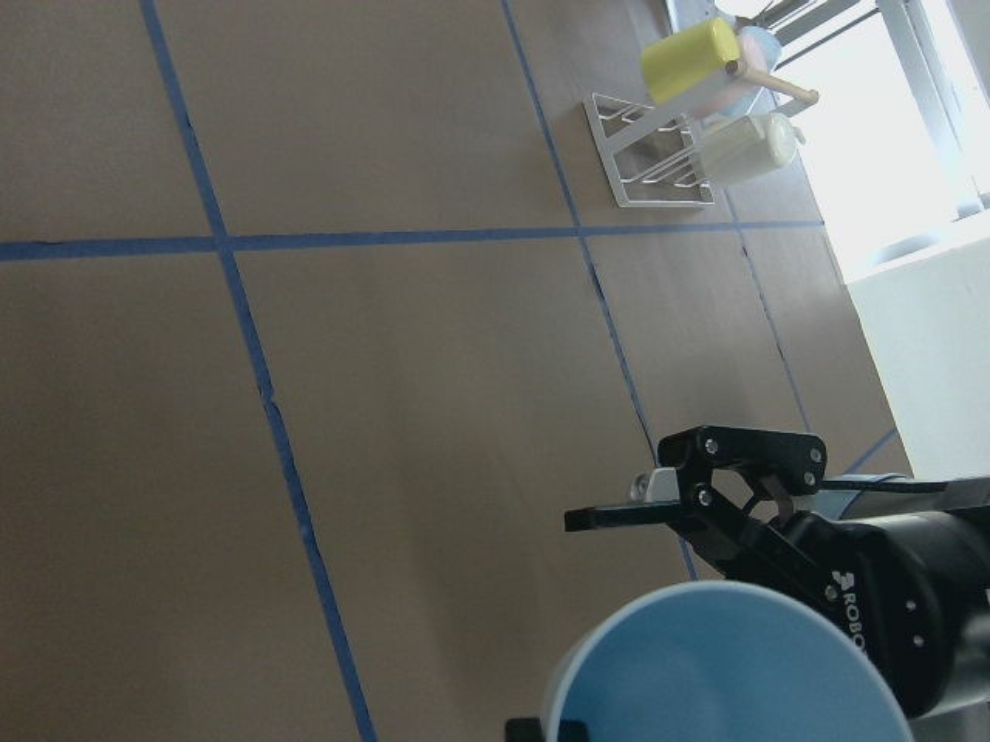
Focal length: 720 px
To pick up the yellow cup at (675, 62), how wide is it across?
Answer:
57 mm
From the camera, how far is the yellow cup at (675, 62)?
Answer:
746 mm
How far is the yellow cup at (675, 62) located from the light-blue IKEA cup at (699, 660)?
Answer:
675 mm
